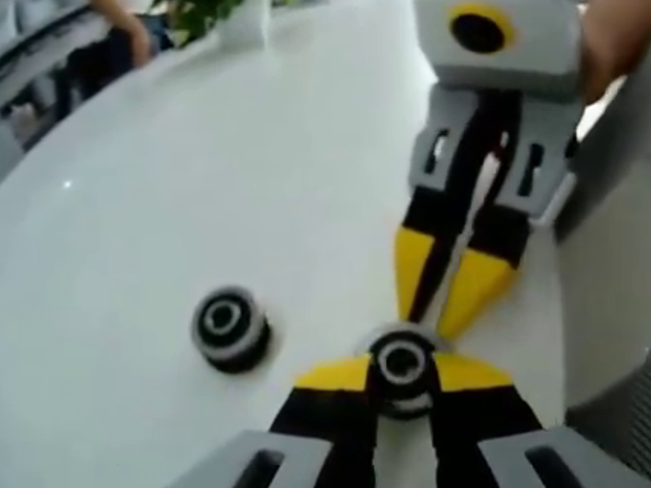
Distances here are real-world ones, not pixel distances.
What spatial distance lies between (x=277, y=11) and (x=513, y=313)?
1432 mm

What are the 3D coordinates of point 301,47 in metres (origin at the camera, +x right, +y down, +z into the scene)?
(-0.063, -0.375, 0.546)

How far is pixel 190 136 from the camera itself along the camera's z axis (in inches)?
14.10

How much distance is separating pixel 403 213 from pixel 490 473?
174mm

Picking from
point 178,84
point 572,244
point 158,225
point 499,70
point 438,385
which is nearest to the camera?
point 438,385

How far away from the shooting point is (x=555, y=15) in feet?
0.242

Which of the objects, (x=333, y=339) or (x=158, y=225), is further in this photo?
(x=158, y=225)

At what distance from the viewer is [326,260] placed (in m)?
0.193

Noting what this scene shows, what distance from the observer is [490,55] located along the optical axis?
0.342 feet

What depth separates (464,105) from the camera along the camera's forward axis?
0.144 m

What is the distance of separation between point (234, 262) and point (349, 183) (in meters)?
0.101

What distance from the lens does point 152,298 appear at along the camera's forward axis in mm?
201

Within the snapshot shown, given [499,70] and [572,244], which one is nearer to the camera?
[499,70]

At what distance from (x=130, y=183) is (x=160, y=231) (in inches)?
4.92

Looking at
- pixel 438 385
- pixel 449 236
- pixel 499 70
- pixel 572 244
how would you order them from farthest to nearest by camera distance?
pixel 572 244 > pixel 449 236 > pixel 499 70 > pixel 438 385

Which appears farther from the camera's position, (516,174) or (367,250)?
(367,250)

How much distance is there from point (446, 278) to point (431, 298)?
0.020 m

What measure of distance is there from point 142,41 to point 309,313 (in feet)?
3.934

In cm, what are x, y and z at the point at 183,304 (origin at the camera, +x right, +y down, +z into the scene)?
(-9.3, 4.0, 19.2)

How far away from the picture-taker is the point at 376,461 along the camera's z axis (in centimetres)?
11.5

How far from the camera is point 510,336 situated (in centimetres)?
13.6

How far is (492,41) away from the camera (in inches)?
3.84

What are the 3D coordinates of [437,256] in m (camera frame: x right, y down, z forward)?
(0.051, 0.006, 0.144)
